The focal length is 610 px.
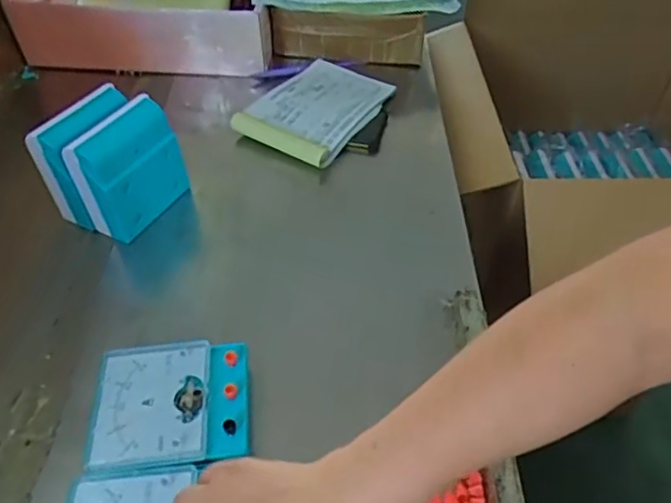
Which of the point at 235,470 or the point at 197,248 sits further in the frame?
the point at 197,248

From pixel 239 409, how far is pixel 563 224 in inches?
17.89

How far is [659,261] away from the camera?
12.75 inches

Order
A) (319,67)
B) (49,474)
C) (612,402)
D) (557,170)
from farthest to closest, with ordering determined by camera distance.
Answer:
(557,170) > (319,67) > (49,474) > (612,402)

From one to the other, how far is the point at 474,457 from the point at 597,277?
126mm

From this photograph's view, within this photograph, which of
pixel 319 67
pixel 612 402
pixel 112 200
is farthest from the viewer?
pixel 319 67

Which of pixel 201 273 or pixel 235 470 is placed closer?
pixel 235 470

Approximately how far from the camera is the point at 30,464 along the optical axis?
19.49 inches

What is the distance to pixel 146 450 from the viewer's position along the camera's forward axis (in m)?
0.46

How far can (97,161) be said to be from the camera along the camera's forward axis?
23.13 inches

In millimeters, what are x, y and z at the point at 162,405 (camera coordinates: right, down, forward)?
(-132, 118, 485)

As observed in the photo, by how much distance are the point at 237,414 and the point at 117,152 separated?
28.7 cm

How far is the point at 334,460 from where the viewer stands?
36.0 cm

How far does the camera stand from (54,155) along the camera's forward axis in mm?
594

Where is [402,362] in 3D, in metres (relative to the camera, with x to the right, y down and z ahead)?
(0.069, 0.111, 0.614)

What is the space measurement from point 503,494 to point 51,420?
365mm

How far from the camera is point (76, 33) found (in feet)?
2.72

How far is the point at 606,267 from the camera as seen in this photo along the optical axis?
0.34 metres

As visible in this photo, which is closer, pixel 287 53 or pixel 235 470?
pixel 235 470

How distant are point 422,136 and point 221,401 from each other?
462mm

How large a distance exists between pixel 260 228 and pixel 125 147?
0.547 feet

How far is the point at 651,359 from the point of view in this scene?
0.32 m

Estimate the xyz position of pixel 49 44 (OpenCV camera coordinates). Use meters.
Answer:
(-0.388, -0.283, 0.845)
